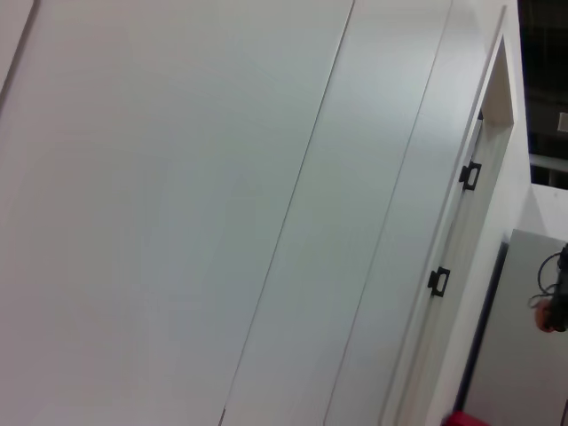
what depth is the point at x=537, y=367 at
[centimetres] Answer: 307 cm
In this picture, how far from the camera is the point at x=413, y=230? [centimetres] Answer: 121 cm
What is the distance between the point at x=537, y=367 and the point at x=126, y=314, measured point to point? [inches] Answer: 125 in
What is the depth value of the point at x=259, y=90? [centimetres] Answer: 54 cm
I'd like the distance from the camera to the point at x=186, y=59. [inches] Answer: 17 in
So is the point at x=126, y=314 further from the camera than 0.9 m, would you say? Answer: no
